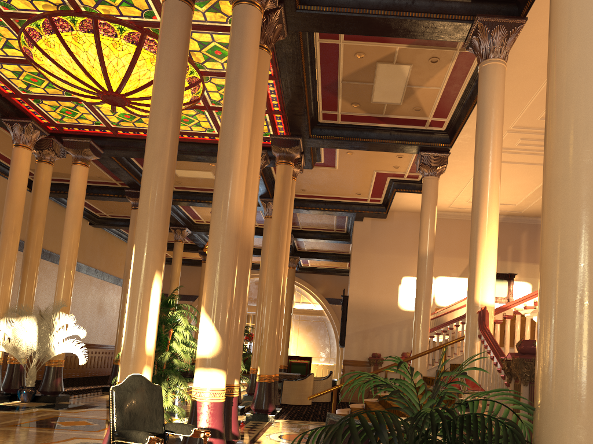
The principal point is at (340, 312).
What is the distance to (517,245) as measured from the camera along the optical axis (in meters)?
16.3

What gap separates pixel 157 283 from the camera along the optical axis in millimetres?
5582

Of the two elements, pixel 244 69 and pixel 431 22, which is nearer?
pixel 244 69

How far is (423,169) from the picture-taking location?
11.0 meters

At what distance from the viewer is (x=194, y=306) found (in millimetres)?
27227

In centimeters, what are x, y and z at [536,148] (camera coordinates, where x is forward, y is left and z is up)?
(1132, -445, 366)

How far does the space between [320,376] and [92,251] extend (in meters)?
12.8

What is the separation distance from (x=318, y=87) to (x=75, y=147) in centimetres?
597

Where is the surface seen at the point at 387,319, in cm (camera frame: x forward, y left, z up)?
(1627, -167, -27)

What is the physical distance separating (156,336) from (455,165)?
9.35 metres

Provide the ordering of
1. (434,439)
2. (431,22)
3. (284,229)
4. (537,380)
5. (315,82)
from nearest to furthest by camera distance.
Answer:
1. (434,439)
2. (537,380)
3. (431,22)
4. (315,82)
5. (284,229)

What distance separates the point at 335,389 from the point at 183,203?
10115 millimetres

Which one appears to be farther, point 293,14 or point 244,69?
point 293,14

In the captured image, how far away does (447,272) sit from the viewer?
1621cm

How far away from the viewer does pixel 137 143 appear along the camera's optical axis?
11840mm

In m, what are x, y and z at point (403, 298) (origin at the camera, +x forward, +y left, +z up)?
(16.33, -2.17, 0.42)

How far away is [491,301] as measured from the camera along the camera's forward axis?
6.37 meters

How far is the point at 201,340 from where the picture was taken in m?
5.47

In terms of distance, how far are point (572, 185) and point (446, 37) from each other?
19.5ft

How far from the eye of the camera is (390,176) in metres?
13.3

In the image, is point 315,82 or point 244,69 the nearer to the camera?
point 244,69

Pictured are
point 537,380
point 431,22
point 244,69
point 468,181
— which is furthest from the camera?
point 468,181

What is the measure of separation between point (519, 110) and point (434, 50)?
274cm
